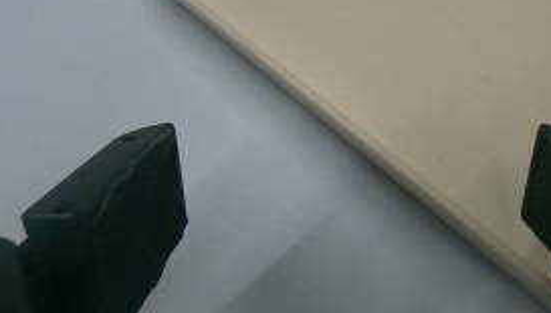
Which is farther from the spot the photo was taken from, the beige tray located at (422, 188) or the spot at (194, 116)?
spot at (194, 116)
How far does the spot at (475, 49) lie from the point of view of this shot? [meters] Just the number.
0.141
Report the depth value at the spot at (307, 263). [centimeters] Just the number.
11.9
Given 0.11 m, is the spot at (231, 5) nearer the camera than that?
no
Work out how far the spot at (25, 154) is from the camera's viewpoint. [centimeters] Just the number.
16.5
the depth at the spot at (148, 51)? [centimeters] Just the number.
18.2
